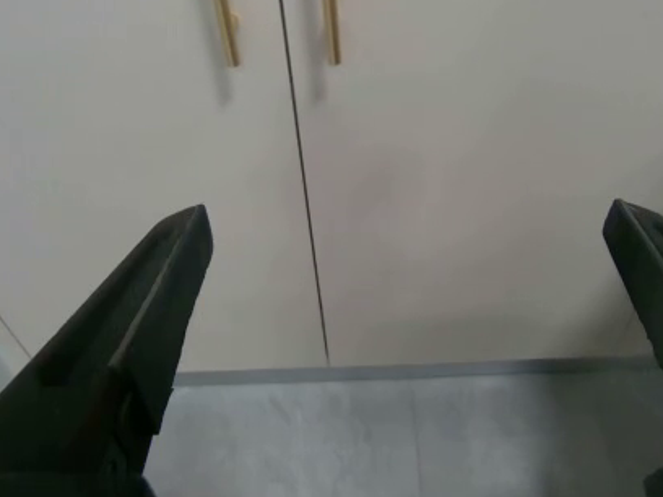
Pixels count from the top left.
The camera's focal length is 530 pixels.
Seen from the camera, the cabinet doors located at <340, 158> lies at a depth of 48.1 centimeters.
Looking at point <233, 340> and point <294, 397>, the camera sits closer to point <233, 340>.
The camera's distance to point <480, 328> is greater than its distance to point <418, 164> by 16.0 centimeters.
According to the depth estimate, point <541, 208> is 51.5 centimeters from the camera.
